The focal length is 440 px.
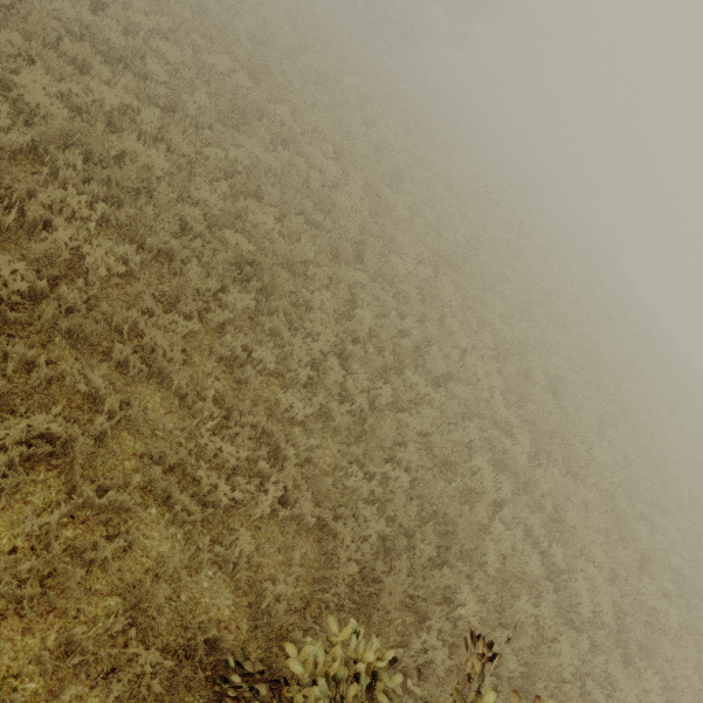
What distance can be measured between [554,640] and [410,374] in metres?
4.73

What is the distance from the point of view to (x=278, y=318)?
747 cm

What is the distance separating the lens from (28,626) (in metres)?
3.44

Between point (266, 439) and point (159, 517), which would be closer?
point (159, 517)

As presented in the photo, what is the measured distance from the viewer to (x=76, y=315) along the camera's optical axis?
15.7 feet

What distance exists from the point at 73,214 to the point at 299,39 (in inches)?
679

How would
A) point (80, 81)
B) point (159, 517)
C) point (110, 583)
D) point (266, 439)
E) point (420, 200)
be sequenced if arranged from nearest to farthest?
point (110, 583), point (159, 517), point (266, 439), point (80, 81), point (420, 200)

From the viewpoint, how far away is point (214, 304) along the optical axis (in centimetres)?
636

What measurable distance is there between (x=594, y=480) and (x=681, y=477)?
700 centimetres

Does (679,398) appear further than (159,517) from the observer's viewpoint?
Yes

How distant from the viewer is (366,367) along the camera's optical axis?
7.71 meters

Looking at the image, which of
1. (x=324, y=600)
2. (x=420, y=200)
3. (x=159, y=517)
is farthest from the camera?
(x=420, y=200)

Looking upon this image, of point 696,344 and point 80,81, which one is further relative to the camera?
point 696,344

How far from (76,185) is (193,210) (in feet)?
5.94

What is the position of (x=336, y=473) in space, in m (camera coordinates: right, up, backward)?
(-0.23, -1.72, -6.23)

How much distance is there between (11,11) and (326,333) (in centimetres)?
794

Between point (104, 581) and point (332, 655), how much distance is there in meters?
2.25

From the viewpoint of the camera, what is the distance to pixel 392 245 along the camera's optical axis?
1171 cm

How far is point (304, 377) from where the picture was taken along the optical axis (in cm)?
650

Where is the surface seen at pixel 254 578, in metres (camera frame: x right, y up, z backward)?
(-1.09, -2.52, -4.84)

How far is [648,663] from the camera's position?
826cm

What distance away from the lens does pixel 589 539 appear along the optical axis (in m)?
8.92
